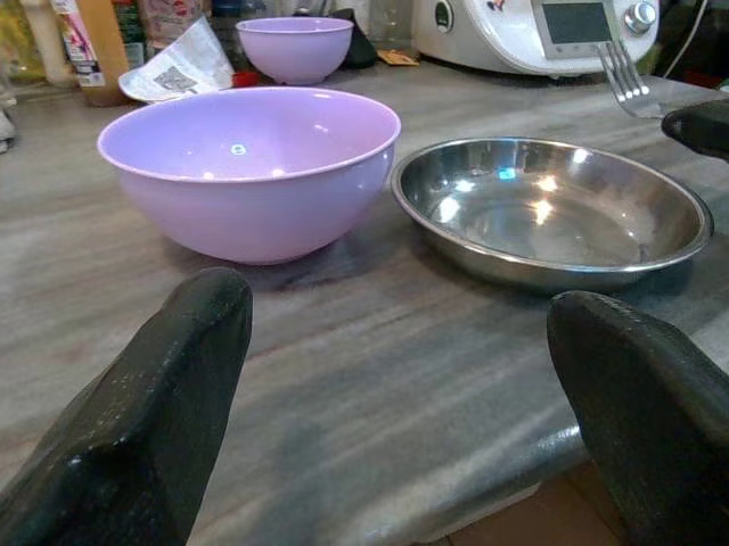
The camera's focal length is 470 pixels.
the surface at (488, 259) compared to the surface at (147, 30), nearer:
The surface at (488, 259)
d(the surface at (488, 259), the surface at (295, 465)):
0.114 meters
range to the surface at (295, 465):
0.145 meters
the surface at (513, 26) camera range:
0.534 meters
